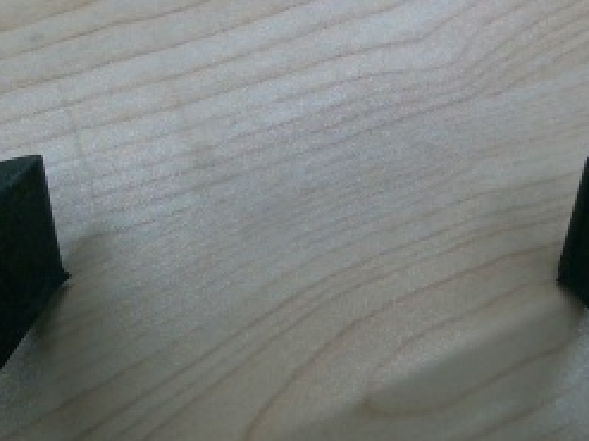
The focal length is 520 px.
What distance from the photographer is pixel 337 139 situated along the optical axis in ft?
0.439

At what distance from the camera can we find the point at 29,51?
133mm

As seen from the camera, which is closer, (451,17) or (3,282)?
(3,282)

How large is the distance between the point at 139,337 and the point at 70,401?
0.021m

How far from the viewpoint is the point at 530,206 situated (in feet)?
0.437

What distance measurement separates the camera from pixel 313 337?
0.406ft

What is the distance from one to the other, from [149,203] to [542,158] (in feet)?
0.335

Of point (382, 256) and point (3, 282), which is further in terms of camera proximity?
point (382, 256)

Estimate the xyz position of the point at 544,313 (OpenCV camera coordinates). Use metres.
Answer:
(0.060, 0.022, 0.128)

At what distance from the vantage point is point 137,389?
0.119 metres

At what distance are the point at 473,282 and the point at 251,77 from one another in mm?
77

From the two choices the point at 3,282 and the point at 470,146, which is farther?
the point at 470,146

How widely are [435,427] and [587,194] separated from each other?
6.3cm

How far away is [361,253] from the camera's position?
12.8cm

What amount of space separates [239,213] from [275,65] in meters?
0.041

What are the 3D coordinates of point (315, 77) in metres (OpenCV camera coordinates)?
(0.006, -0.038, 0.137)

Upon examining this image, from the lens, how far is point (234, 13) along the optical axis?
0.456ft

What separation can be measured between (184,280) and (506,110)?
0.095 m

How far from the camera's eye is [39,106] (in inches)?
5.12

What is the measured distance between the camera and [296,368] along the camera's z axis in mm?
122

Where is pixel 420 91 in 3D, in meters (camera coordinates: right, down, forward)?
(0.034, -0.035, 0.138)
